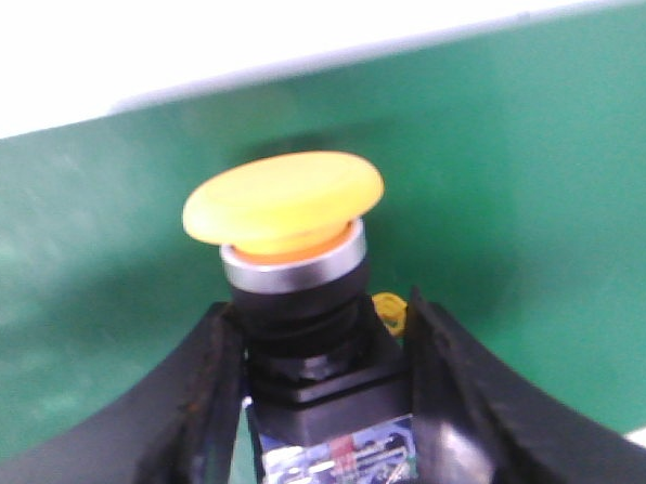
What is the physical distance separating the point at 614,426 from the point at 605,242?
7.6cm

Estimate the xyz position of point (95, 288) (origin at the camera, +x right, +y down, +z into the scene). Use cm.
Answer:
(-6.2, 1.3, 14.6)

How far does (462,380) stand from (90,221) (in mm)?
103

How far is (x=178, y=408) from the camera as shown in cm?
7.6

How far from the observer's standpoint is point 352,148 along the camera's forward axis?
0.150 m

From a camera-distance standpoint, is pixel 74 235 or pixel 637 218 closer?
pixel 74 235

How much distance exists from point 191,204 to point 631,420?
0.618 ft

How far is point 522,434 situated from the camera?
70mm

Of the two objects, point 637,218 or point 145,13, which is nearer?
point 145,13

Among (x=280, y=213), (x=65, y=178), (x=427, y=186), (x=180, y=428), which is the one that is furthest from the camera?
(x=427, y=186)

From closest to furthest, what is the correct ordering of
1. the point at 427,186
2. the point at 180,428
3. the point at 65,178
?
the point at 180,428 → the point at 65,178 → the point at 427,186

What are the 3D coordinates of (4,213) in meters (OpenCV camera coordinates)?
(-0.081, -0.007, 0.136)

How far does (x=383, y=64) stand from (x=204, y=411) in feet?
0.343

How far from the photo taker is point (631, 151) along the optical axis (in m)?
0.167

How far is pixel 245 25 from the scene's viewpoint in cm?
15.3

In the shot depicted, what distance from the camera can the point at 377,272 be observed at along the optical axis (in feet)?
0.534

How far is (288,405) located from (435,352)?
31 millimetres

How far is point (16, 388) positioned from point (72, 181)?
6.0 centimetres

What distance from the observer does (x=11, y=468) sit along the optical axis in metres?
0.062

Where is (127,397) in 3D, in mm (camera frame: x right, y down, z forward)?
(-29, 23, 80)

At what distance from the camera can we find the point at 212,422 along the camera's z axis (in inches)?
3.44

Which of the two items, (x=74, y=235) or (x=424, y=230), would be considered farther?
(x=424, y=230)

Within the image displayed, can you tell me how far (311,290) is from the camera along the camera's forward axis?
0.101 m
